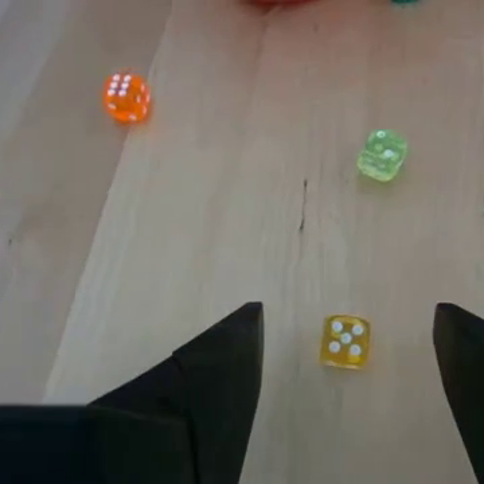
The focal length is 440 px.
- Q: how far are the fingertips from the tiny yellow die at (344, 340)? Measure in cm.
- 3.7 centimetres.
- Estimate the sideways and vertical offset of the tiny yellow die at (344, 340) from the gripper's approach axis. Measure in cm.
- Right 0.3 centimetres, down 2.3 centimetres.
